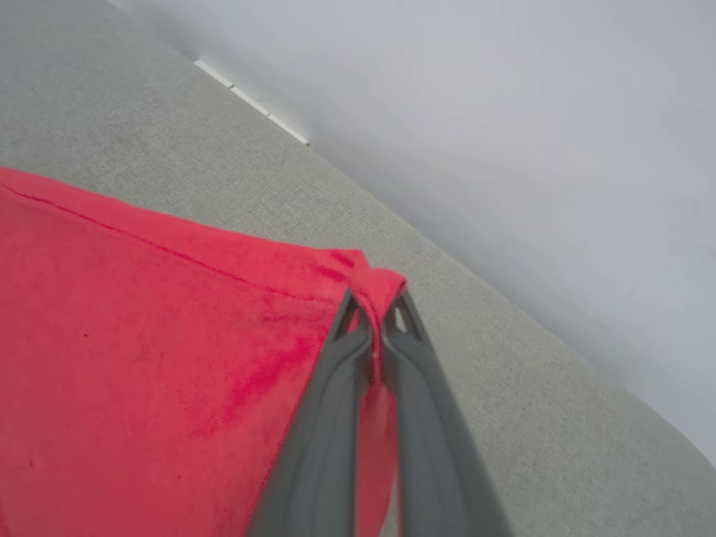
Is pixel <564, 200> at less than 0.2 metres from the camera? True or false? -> false
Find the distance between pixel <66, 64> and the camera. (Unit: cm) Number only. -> 35.9
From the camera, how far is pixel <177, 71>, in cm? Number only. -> 39.4
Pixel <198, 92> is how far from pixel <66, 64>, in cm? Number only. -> 12.6
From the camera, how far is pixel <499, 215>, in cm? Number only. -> 47.0
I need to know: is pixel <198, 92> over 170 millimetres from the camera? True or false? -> true
